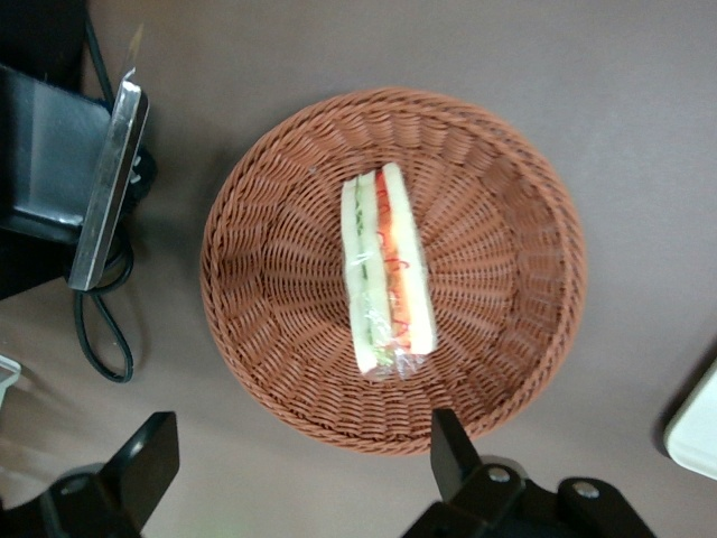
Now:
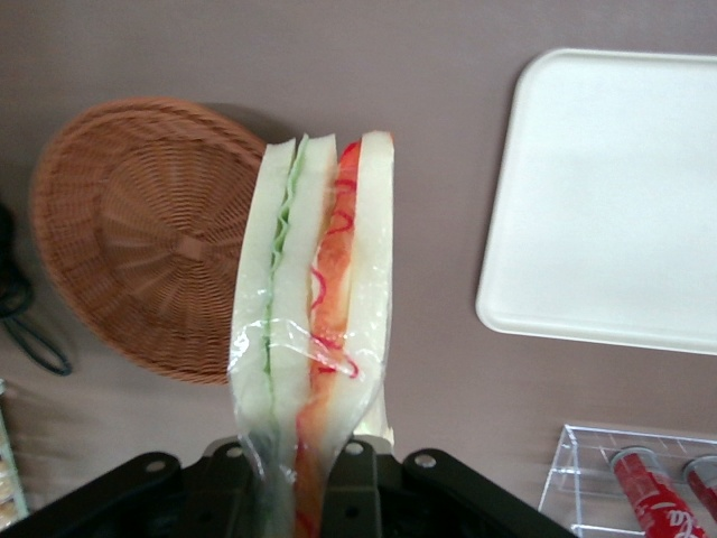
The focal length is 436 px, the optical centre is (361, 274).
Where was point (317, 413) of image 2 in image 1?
moved
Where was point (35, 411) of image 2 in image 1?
[44, 414]
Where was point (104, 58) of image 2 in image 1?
[382, 39]
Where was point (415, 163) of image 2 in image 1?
[673, 266]
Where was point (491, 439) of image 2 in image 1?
out of view
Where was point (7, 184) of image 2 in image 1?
[174, 134]
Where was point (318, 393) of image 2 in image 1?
moved
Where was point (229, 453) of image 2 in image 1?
on the gripper
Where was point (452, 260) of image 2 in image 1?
[660, 378]
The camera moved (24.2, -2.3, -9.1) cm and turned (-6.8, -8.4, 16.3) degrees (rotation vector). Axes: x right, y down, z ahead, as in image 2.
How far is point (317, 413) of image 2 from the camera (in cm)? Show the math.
Match in image 1: it moved, so can't triangulate
Depth ≈ 11.5 cm
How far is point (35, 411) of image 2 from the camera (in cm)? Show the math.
Match in image 1: (44, 414)
Lens distortion: small
Corrected for the turn = (44, 414) rotated by (6.8, 8.4, -16.3) degrees = (179, 415)
Parallax in x = 179 - 35 = 144 px
Pixels from centre = 179 - 361 = -182 px
Depth = (focal length · move right - pixels from centre · move ahead) / parallax = (436 · 24.2 - (-182) · (-9.1)) / 144 = (10551.2 - 1656.2) / 144 = 8895 / 144 = 61.8 cm
